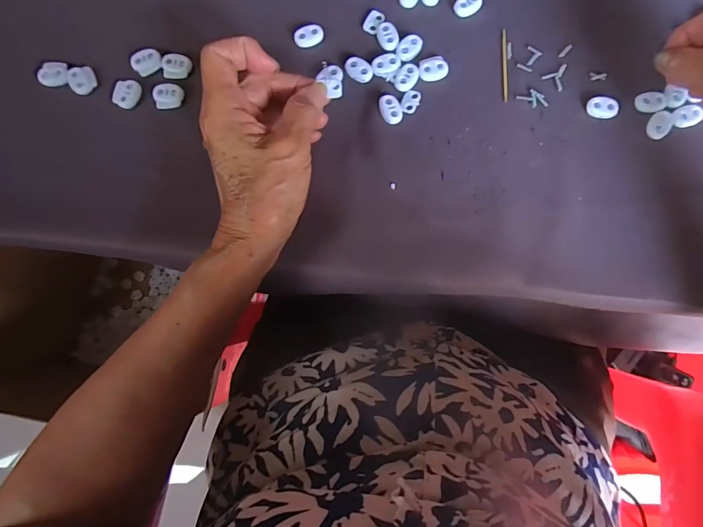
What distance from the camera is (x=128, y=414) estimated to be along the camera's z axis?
26.1 centimetres

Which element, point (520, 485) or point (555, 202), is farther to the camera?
point (555, 202)

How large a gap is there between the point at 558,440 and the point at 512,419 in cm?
4.6

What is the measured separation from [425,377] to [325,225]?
0.129 m

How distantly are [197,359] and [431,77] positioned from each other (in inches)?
10.42

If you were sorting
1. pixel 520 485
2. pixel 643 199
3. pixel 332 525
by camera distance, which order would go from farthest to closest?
pixel 643 199 → pixel 520 485 → pixel 332 525

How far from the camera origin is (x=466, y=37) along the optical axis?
316mm

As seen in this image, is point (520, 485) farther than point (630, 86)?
No

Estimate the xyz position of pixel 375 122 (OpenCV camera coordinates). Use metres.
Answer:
(0.019, -0.107, 0.309)

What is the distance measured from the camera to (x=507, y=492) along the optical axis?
230 millimetres

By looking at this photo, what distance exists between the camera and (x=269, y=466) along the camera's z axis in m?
0.273

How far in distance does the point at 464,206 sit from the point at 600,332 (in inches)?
7.23

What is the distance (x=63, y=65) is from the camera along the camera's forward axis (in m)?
0.339

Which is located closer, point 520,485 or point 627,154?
point 520,485

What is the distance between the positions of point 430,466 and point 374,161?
0.208m

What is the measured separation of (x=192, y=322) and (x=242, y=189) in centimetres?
8.8

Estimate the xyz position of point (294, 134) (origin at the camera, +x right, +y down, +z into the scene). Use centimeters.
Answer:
(-3.3, -7.7, 24.9)

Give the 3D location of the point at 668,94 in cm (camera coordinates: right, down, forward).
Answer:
(23.9, -12.7, 29.1)

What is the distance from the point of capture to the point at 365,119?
310mm

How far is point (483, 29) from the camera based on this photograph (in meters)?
0.315

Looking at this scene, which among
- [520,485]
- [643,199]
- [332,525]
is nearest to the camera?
[332,525]

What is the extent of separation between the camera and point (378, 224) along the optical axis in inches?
11.76

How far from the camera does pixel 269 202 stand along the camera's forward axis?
0.250m
